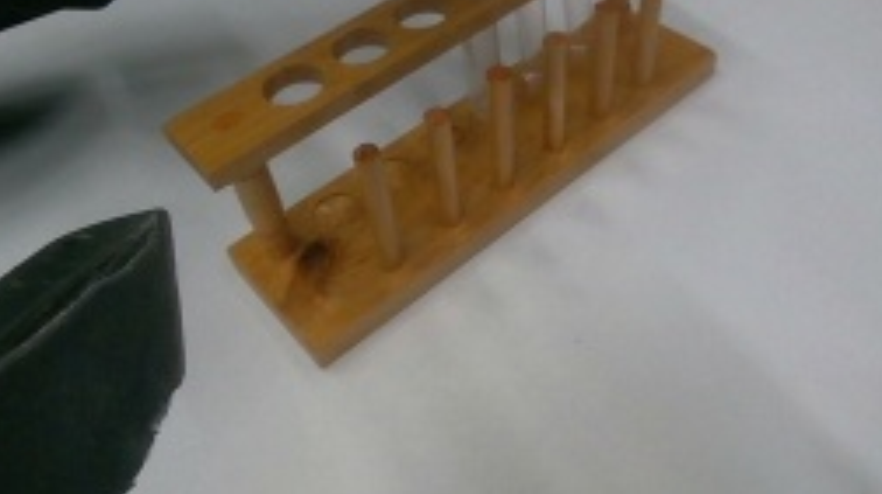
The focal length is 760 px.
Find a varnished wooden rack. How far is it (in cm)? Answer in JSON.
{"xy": [341, 257], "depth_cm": 30.4}
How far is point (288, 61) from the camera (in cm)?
27.7
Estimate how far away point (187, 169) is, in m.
0.370
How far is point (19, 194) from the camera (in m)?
0.369
